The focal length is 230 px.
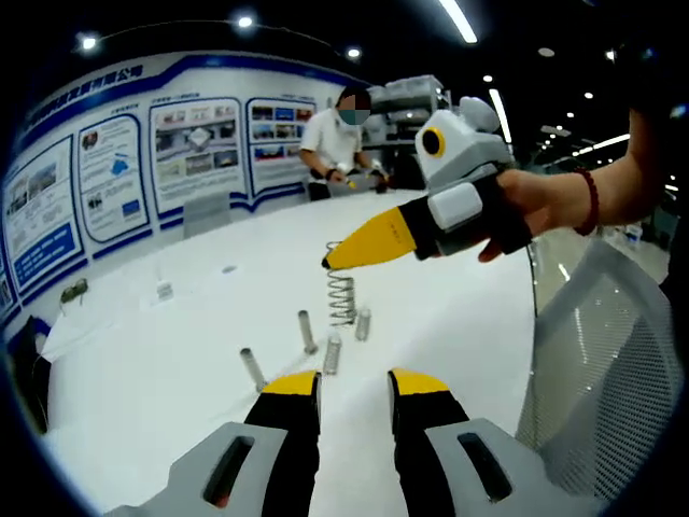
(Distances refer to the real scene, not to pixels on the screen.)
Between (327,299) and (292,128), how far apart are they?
8.532 ft

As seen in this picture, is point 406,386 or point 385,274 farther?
point 385,274

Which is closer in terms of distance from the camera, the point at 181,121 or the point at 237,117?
the point at 181,121

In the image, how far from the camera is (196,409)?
167 millimetres

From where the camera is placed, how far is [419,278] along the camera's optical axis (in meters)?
0.415

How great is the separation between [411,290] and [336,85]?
3.359 metres

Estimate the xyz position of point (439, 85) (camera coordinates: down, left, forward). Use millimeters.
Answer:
(-2059, -1034, 1885)

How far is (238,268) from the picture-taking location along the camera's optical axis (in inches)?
19.83

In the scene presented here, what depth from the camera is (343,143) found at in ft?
4.817

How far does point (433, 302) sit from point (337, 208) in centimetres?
89.2

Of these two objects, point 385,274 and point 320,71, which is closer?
point 385,274

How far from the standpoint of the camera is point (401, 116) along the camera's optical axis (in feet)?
10.705

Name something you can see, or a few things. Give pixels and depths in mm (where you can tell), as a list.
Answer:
- spring [341, 296]
- pins [307, 331]: 245 mm
- mesh chair [603, 377]

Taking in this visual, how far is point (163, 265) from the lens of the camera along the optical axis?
0.571m

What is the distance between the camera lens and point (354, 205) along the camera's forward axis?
1.219 m

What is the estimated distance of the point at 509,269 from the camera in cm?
41.5

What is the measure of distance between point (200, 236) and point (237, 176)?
1.432 metres

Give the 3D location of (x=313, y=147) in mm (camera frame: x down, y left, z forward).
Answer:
(-778, 241, 1364)
